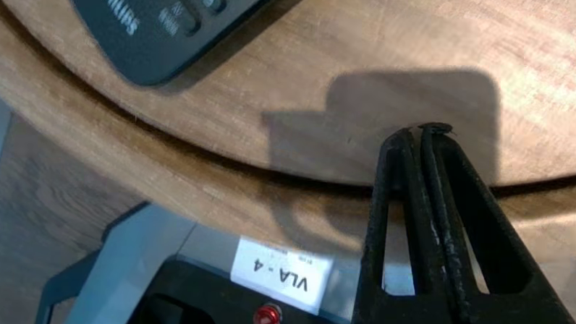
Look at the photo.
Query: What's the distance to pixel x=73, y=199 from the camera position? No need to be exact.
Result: About 88 cm.
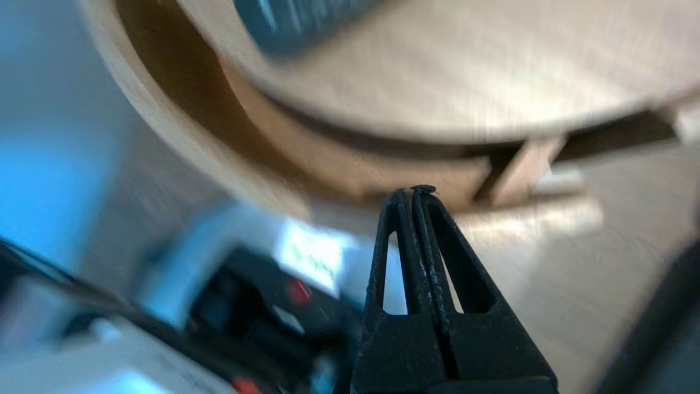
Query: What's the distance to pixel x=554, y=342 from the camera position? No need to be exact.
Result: About 67 cm.
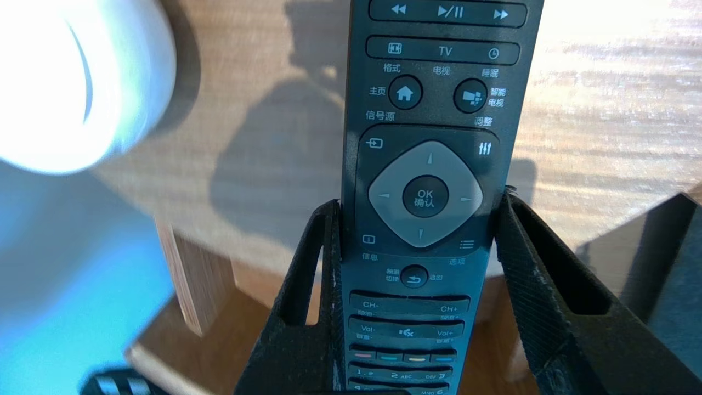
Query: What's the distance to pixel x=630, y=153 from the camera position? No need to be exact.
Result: About 15 cm.
